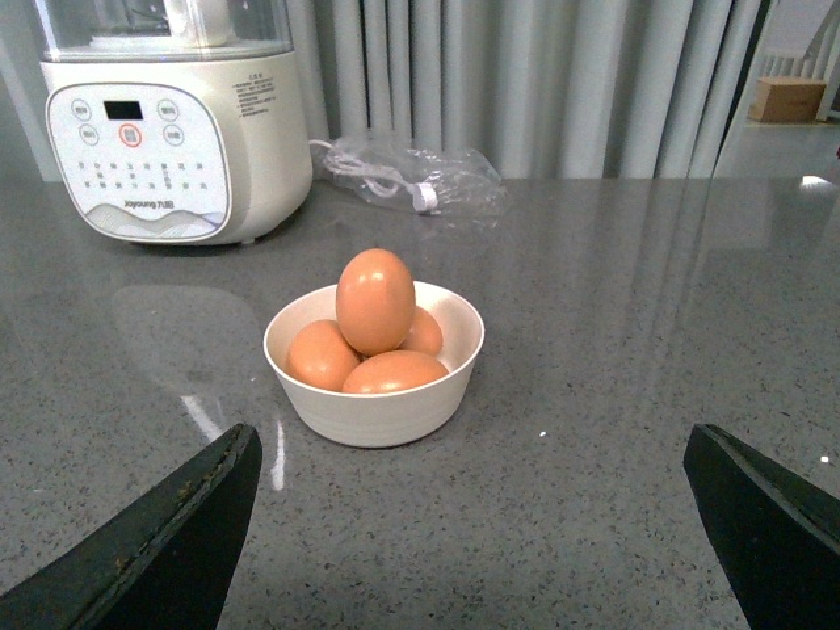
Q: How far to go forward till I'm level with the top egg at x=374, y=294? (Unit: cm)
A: 15.8 centimetres
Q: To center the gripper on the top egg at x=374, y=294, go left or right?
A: Left
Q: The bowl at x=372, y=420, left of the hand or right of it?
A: Left
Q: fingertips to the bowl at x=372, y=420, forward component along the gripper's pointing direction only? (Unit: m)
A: 0.116 metres
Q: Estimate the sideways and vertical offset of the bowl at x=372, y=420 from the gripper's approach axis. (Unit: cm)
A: Left: 3.2 centimetres, down: 9.6 centimetres
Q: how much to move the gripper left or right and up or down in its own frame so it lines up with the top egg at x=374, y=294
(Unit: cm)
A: Left: 3.2 centimetres, down: 5.0 centimetres
